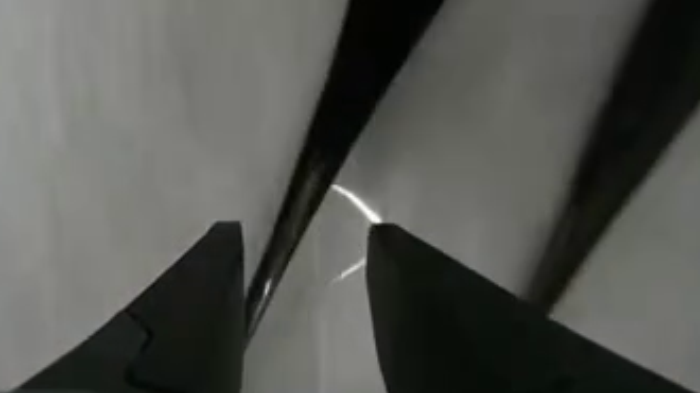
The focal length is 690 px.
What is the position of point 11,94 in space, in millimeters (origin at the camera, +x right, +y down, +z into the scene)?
(-60, -18, 113)

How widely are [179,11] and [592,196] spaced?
0.08 meters

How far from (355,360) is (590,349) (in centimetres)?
8.2

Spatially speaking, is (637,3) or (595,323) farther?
(595,323)

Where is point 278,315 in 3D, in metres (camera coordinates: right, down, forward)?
(-0.015, 0.024, 0.141)

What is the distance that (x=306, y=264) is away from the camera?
13.4 centimetres

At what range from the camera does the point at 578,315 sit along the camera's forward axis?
143 millimetres

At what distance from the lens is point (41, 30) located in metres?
0.11

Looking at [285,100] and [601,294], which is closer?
[285,100]

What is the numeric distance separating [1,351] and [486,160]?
0.361 ft

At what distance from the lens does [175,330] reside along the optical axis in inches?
2.71

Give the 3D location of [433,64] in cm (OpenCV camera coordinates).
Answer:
(1.3, -2.2, 11.4)

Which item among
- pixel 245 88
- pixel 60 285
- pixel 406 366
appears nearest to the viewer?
pixel 406 366

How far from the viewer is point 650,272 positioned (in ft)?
0.46

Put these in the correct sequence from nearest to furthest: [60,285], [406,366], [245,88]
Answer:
[406,366], [245,88], [60,285]

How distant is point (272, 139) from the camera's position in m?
0.12

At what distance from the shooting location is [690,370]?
152 mm

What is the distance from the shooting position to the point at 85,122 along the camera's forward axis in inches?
4.60

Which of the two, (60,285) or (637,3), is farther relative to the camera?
(60,285)

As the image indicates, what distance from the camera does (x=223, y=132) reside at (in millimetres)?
119

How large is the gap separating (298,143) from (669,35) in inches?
2.41

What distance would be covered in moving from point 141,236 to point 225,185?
2.1 centimetres

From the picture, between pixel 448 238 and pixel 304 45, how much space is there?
46 mm
